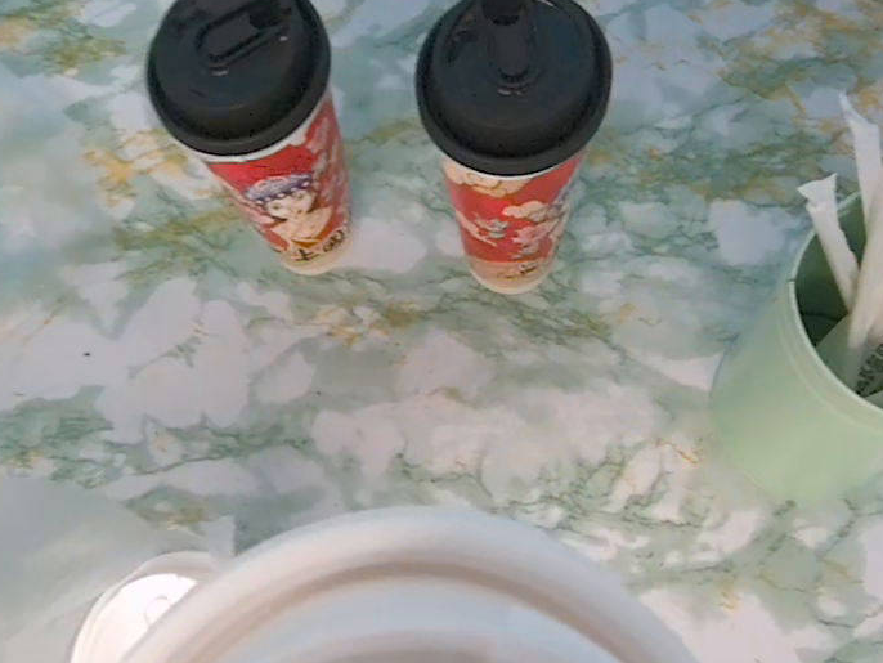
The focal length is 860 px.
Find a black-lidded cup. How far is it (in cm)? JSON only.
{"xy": [242, 49], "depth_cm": 39.6}
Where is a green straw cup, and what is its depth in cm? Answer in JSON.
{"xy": [799, 430], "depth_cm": 40.6}
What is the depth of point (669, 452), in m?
0.504
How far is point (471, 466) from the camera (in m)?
0.513
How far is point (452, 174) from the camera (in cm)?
41.1
